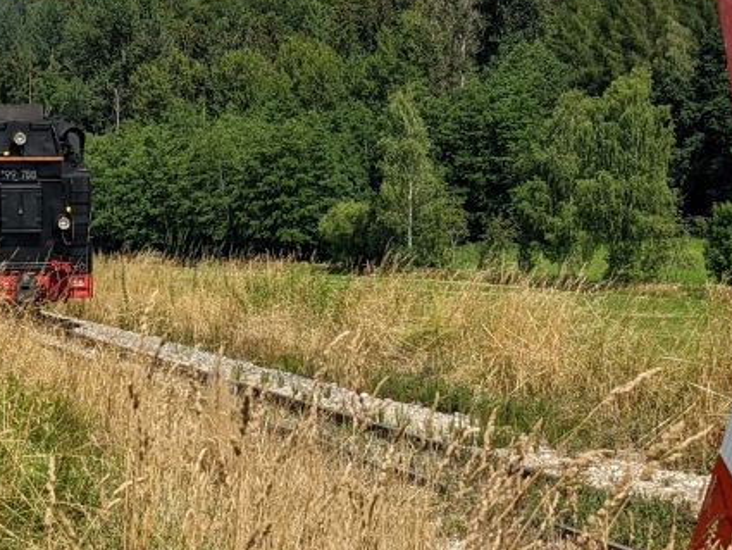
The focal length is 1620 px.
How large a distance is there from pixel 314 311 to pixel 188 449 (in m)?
9.81

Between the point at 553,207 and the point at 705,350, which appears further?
the point at 553,207

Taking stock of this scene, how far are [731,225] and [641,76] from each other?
433 inches

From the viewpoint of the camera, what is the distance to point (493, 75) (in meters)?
69.8

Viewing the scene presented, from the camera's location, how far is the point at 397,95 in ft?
181

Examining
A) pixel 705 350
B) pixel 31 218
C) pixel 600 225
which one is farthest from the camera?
pixel 600 225

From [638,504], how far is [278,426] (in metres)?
1.65

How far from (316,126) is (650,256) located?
24548mm

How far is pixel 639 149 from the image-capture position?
47.2 meters

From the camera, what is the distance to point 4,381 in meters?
7.60

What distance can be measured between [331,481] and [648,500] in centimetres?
313

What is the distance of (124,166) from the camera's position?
72040 mm

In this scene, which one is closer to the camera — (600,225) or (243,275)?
(243,275)

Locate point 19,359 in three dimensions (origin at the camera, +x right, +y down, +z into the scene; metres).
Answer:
(-1.82, 0.45, 8.37)

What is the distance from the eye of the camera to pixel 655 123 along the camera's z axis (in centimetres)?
4742

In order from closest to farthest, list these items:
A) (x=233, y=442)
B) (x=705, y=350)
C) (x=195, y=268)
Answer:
(x=233, y=442) < (x=705, y=350) < (x=195, y=268)

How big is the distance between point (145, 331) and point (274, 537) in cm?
69

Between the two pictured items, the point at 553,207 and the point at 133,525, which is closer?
the point at 133,525

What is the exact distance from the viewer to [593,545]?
2678mm

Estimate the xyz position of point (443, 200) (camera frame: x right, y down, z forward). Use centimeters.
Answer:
(263, -254, 5598)

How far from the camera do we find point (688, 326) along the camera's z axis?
1110 centimetres

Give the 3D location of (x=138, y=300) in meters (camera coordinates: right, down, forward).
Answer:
(-2.09, 0.24, 14.80)

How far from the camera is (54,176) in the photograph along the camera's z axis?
931 inches
